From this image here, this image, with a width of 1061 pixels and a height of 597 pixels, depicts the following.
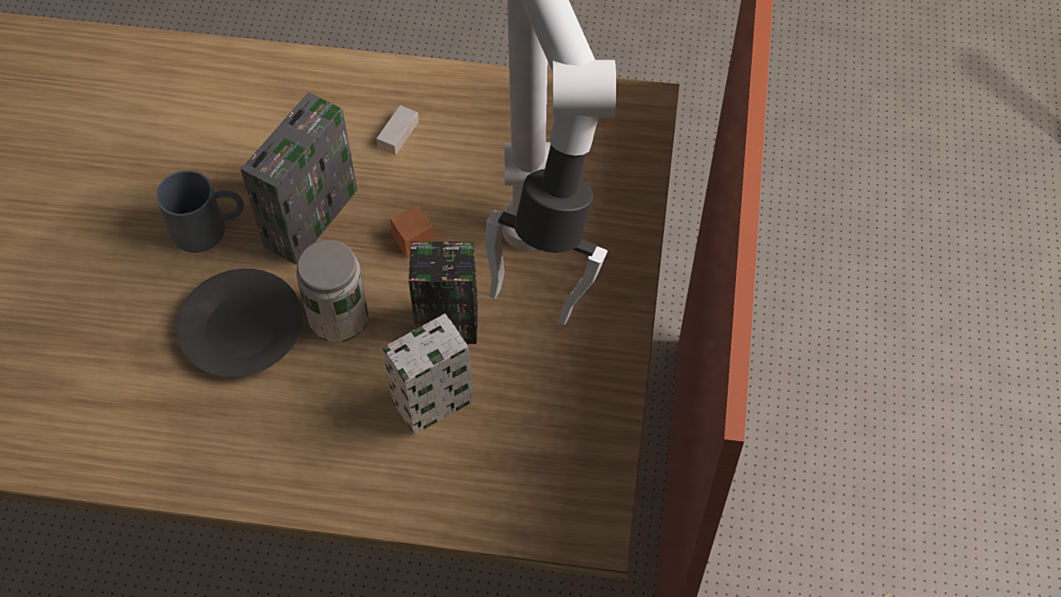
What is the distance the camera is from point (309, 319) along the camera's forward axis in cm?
194.2

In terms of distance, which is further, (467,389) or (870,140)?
(870,140)

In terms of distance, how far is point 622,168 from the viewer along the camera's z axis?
2122 mm

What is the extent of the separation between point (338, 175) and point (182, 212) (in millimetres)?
250

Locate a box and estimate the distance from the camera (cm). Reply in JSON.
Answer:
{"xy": [444, 284], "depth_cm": 182.9}

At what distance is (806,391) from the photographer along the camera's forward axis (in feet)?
9.39

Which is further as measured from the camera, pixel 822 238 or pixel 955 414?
pixel 822 238

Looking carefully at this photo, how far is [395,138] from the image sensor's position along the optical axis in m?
2.12

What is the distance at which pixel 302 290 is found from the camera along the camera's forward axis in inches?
73.56

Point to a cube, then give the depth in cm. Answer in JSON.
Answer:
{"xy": [411, 229], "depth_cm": 201.1}

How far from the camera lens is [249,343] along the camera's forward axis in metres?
1.96

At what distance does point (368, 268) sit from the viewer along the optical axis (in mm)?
2031

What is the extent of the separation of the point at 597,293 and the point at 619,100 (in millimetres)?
357

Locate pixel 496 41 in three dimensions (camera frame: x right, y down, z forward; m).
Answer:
(-0.083, -0.616, 3.348)

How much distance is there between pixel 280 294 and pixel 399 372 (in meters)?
0.31

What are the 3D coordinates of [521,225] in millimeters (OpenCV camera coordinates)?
(-10, -81, 1565)

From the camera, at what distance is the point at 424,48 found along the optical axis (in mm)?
3338

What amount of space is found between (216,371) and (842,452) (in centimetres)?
138.4

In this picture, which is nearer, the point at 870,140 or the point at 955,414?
the point at 955,414
